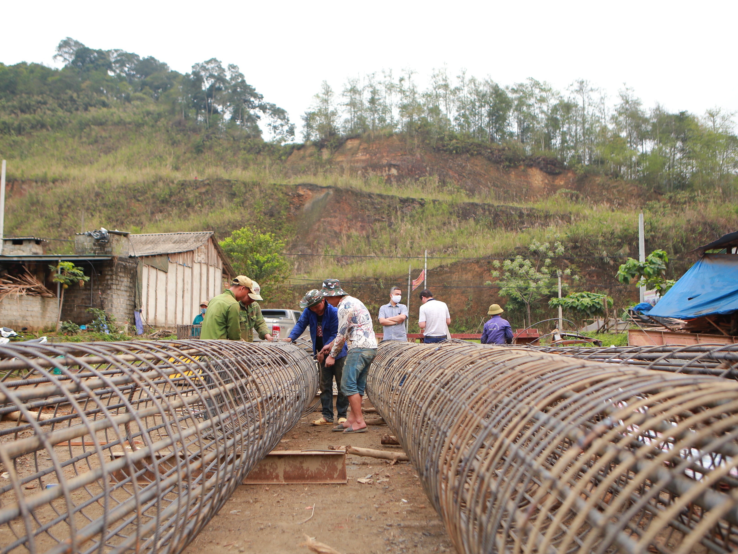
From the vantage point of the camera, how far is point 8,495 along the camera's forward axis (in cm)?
406

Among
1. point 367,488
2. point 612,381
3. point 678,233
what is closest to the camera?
point 612,381

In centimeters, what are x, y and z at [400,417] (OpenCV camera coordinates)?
(26, 118, 432)

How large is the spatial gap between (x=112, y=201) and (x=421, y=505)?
123 feet

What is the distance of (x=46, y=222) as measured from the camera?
33680 mm

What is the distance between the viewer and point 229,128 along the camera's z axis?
52606mm

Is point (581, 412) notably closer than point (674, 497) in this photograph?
Yes

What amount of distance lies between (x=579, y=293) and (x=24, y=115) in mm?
54064

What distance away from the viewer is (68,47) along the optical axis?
68383 millimetres

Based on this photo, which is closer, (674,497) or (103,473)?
(103,473)

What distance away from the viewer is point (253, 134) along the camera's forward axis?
52.5 metres

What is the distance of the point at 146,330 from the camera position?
16.7 m

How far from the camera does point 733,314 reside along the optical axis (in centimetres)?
1012

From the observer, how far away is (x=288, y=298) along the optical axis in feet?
75.3

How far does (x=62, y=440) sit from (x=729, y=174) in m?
56.3

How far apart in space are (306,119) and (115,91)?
28770 mm

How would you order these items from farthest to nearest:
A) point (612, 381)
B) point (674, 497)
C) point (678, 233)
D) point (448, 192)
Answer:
point (448, 192) > point (678, 233) > point (674, 497) > point (612, 381)

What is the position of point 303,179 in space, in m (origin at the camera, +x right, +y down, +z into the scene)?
(-4.91, -7.23, 37.97)

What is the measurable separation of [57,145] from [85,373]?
5335 centimetres

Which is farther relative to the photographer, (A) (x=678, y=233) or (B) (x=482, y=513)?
(A) (x=678, y=233)

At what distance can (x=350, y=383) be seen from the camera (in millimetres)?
5883

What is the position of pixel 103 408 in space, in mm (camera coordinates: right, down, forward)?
(-1026, 507, 1952)

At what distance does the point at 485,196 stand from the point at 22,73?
51.7 metres
